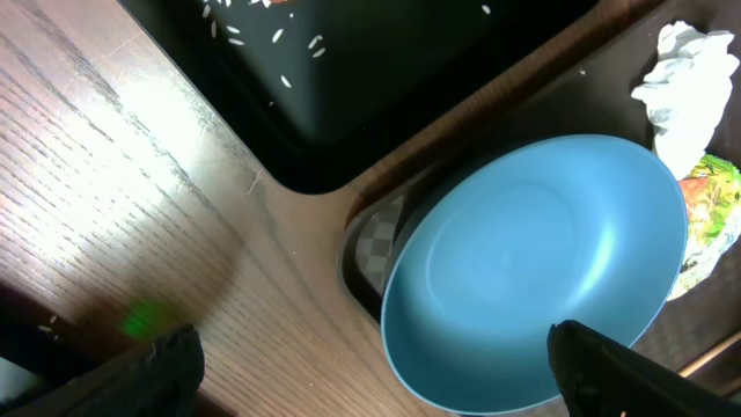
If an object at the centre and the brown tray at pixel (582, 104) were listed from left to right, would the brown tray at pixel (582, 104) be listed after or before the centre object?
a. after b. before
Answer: a.
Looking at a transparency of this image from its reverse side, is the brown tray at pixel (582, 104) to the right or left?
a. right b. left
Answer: b.
